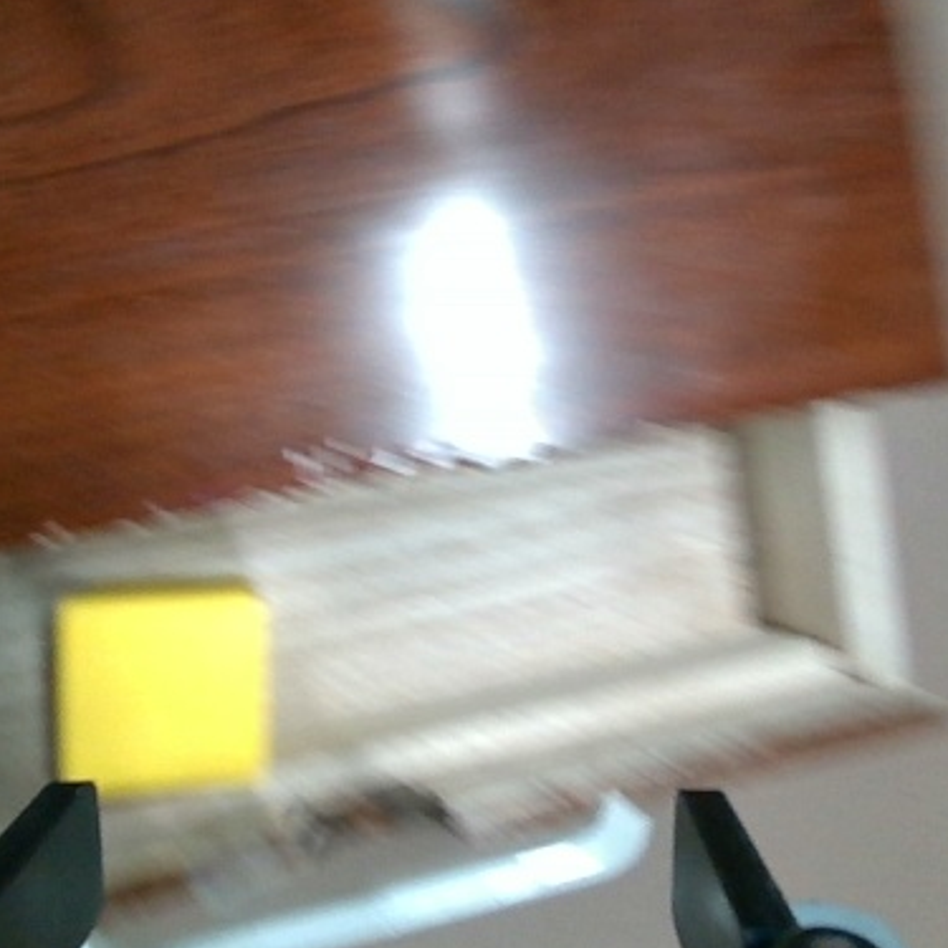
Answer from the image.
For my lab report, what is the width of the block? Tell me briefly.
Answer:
Around 56 mm, I'd say.
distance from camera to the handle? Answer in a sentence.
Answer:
That's 281 mm.
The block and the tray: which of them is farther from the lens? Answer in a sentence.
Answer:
I think the tray.
